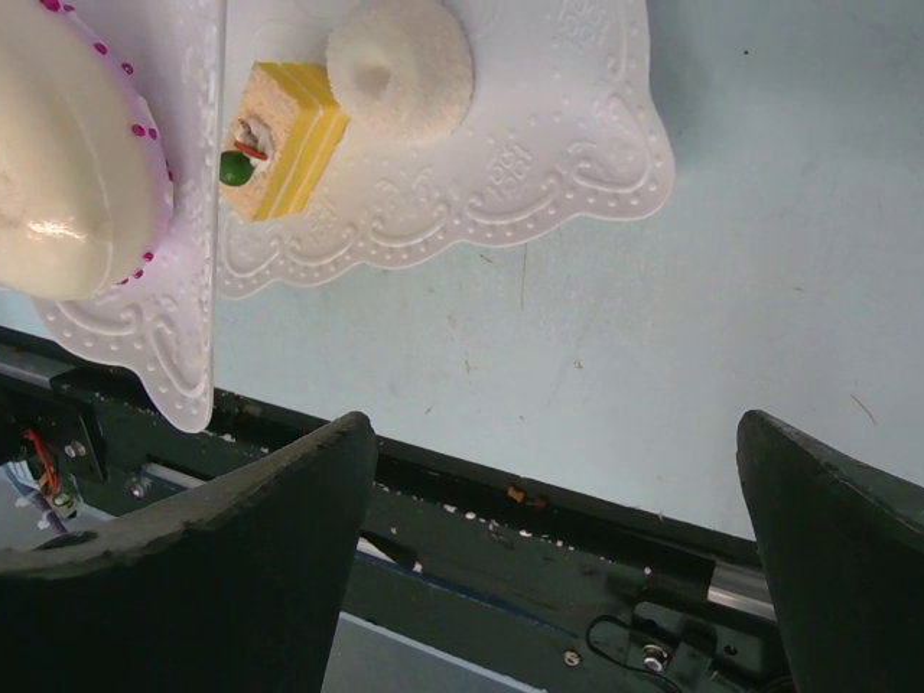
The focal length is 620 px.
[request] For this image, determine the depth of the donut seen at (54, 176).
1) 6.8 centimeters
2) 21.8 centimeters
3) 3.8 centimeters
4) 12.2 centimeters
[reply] 4) 12.2 centimeters
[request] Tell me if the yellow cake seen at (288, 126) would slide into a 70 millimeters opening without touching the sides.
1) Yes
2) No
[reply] 1) Yes
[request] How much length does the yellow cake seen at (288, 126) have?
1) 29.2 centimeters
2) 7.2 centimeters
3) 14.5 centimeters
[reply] 2) 7.2 centimeters
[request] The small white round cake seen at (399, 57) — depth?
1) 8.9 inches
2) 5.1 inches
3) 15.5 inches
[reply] 1) 8.9 inches
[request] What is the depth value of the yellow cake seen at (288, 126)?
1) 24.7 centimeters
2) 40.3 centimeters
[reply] 1) 24.7 centimeters
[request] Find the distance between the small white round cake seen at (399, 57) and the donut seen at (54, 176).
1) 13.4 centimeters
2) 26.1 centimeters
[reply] 1) 13.4 centimeters
